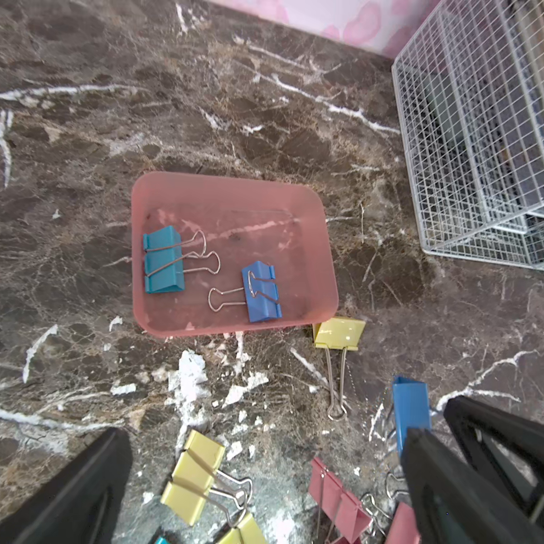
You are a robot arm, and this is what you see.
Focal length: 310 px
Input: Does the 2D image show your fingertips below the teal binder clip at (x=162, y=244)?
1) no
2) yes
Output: 2
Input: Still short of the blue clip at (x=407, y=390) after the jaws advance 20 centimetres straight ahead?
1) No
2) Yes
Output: 1
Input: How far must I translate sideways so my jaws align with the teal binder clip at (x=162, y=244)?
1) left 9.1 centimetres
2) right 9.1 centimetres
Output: 1
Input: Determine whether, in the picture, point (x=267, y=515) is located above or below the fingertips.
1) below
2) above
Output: 1
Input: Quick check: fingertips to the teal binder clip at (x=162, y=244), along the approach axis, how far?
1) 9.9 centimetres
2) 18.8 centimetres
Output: 2
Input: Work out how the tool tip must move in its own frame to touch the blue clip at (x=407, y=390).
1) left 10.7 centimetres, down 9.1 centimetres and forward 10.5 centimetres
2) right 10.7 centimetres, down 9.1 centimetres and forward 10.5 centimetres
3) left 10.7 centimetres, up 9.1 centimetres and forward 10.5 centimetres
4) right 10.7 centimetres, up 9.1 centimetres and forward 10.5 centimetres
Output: 2
